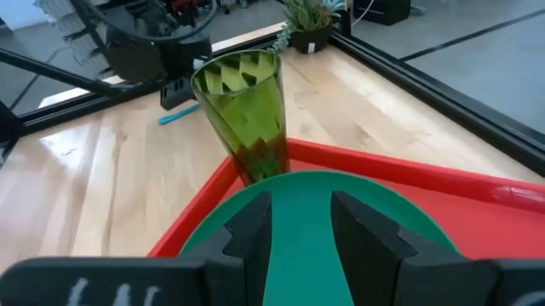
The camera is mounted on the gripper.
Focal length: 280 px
From the camera, how far is the cup in cm? A rough figure will do. Digits only. -> 31
Whats the length of the cup
[cm] A rough figure will do. Digits only. -> 14
Range to the tray @ (485,208) in cm? A rough figure will do. Digits only. -> 28
Would the cup make it through a 4 cm-wide passage? -> No.
